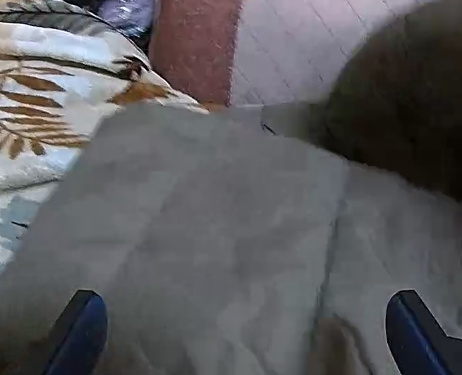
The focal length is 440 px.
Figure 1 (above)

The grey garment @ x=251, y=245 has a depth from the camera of 6.7in.
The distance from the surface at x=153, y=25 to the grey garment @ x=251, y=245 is 15.6in.
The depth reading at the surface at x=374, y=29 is 15.7in.
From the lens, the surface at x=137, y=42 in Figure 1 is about 19.3in away.
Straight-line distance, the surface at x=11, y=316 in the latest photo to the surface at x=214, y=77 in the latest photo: 13.8in.
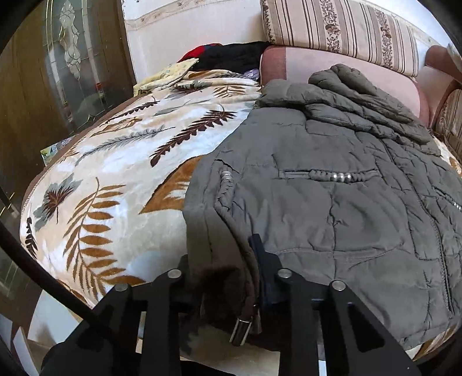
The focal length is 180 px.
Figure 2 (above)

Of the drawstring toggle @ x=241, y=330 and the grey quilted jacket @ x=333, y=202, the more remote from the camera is the grey quilted jacket.
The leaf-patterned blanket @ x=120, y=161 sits 10.5in from the camera.
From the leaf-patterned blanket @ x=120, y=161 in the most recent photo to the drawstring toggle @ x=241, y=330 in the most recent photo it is 11.9in.
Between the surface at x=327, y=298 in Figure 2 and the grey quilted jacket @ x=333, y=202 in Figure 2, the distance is 4.1in.
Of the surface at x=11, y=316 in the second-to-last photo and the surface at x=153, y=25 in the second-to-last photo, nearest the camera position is the surface at x=11, y=316 in the second-to-last photo.
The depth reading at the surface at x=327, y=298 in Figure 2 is 2.3in.
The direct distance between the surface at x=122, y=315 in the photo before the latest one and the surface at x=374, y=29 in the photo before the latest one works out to 14.8in.
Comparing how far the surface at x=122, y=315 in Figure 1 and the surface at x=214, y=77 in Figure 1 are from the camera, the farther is the surface at x=214, y=77 in Figure 1.
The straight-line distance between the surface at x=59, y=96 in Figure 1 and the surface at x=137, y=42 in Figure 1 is 6.4in.
